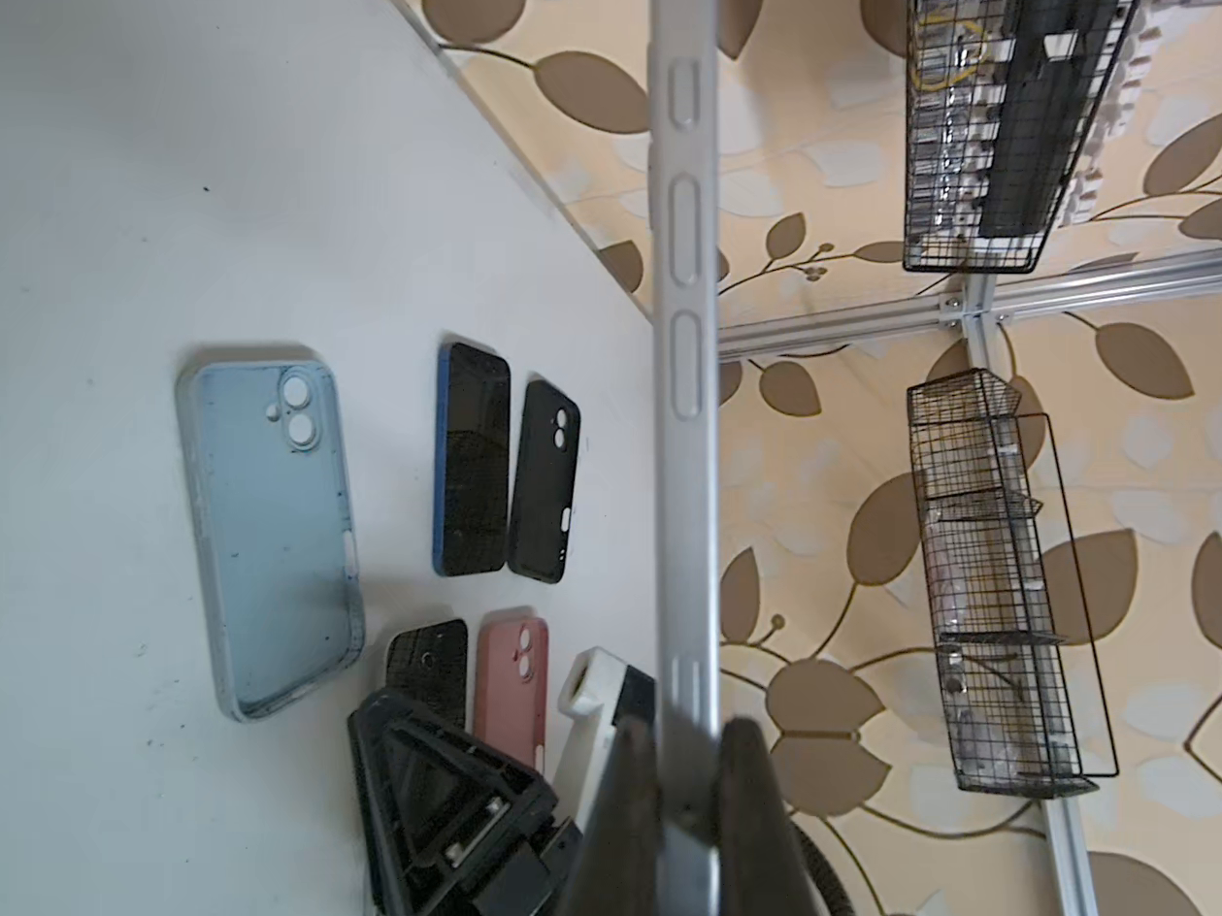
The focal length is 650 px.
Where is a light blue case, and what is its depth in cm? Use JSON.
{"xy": [268, 488], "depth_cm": 31.2}
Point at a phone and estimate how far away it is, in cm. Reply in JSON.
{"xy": [475, 375], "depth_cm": 46.4}
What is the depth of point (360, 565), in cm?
35.9
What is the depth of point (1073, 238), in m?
0.740
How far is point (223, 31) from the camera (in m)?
0.317
